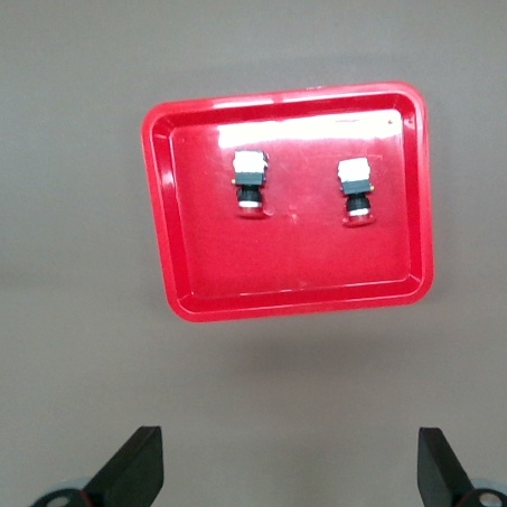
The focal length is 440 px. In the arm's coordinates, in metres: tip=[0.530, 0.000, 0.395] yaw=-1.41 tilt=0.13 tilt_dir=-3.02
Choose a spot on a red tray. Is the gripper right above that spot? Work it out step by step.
Red tray: at (294, 260)
Where the gripper would land: (312, 254)
Gap right in the image ≈ -0.022 m
Gap up in the image ≈ -0.007 m
Image right, in the arm's axes = (cos(yaw), sin(yaw)) = (cos(-1.41), sin(-1.41)) = (0.160, -0.987)
Image up, in the arm's axes = (-sin(yaw), cos(yaw)) = (0.987, 0.160)
Move = gap right × image right + gap up × image up = -0.022 × (0.160, -0.987) + (-0.007) × (0.987, 0.160) = (-0.010, 0.021) m
New position = tip + move = (0.530, 0.000) + (-0.010, 0.021) = (0.520, 0.021) m
Length of the move = √((-0.010)² + 0.021²) = 0.023 m
Lined up (within 0.02 m)? 0.023 ≥ 0.02, so no
